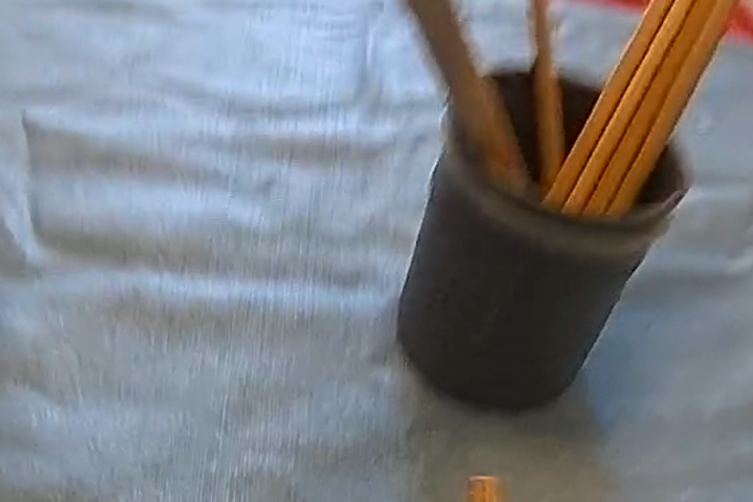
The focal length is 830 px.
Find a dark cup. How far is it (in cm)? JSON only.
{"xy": [509, 290], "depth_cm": 25.9}
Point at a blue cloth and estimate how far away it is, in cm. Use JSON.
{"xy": [55, 454], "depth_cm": 24.8}
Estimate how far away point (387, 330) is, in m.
0.319
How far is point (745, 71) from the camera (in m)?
0.563
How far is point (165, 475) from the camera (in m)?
0.255
